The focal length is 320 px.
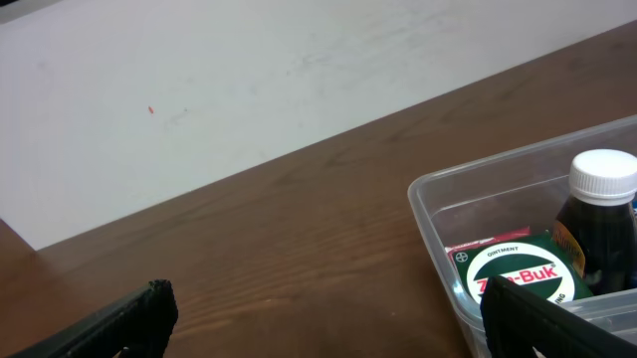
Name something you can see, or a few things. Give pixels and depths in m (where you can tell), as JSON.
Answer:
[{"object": "bottle", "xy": [597, 214], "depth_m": 0.182}, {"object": "tin", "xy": [523, 278]}]

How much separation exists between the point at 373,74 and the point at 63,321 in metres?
0.601

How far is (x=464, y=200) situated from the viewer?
25.7 centimetres

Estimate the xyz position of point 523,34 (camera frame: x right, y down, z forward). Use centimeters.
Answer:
(37.5, -26.9, 59.1)

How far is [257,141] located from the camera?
0.615 m

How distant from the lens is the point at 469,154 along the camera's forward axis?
0.432 meters

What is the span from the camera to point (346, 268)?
0.334m

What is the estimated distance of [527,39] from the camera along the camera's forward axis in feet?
1.953

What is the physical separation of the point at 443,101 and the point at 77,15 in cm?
61.7

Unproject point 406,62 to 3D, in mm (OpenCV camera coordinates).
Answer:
(157, -214, 584)

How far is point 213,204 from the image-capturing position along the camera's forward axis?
561mm

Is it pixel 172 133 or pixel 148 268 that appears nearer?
pixel 148 268

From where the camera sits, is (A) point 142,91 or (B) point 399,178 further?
(A) point 142,91

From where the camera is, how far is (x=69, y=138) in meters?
0.565

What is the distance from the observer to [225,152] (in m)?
0.617

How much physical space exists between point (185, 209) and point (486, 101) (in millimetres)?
556

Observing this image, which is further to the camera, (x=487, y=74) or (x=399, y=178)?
(x=487, y=74)

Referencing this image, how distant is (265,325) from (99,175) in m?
0.490
